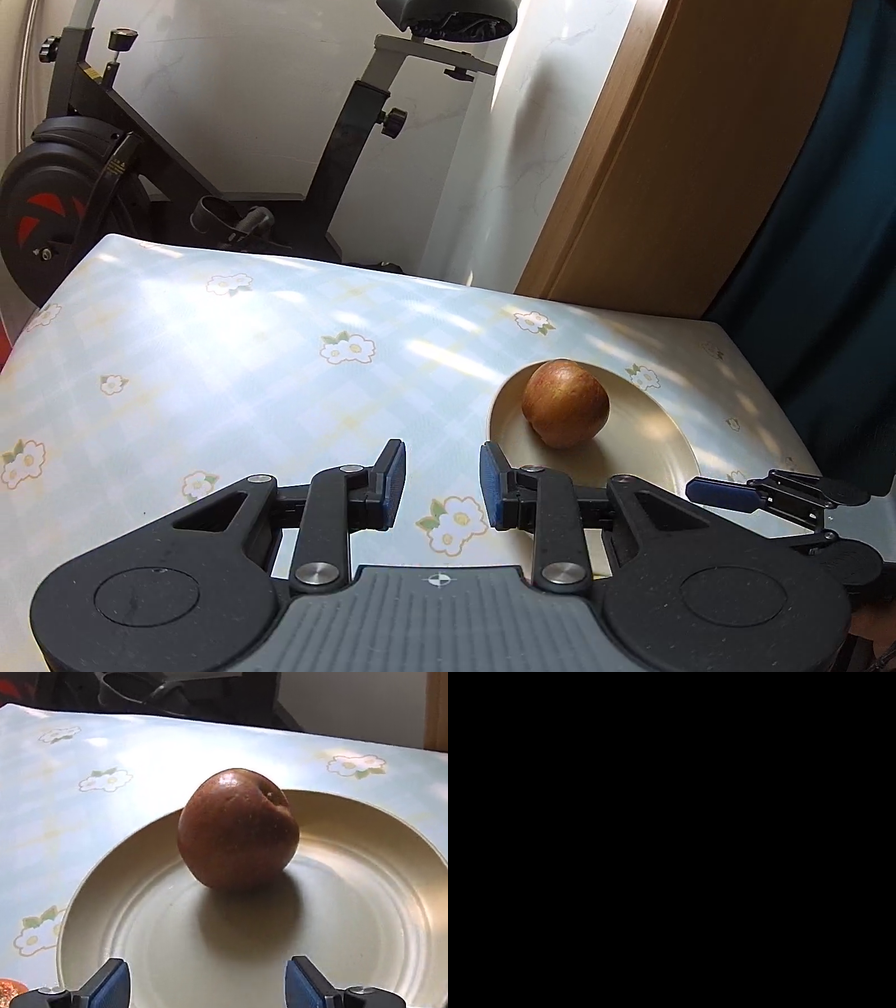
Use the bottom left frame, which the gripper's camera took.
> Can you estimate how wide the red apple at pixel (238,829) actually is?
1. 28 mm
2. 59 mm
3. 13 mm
2
